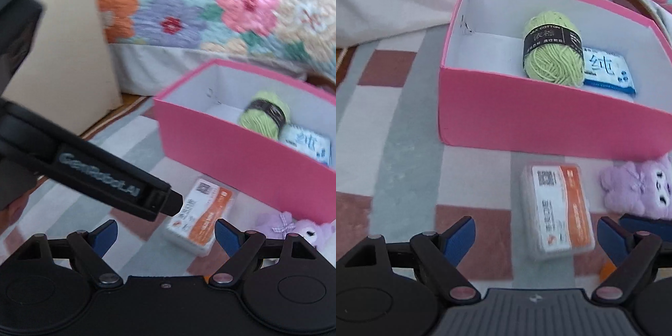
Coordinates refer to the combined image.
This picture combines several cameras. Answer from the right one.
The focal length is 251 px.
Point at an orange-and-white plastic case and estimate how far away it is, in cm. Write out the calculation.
Pixel: (556, 210)
Opposite edges: (549, 165), (563, 255)
Size in pixels = sqrt((563 - 549)^2 + (255 - 165)^2) = 91 px
Physical size: about 8.3 cm
Distance from the camera = focal length * physical size / size in pixels = 251 * 8.3 / 91 = 22.9 cm
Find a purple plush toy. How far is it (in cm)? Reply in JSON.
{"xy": [639, 190], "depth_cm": 25.4}
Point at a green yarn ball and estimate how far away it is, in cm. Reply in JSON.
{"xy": [552, 53], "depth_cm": 25.8}
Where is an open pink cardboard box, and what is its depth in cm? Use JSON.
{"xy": [566, 116], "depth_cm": 20.9}
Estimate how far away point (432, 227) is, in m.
0.20
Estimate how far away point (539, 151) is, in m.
0.26
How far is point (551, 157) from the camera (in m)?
0.27
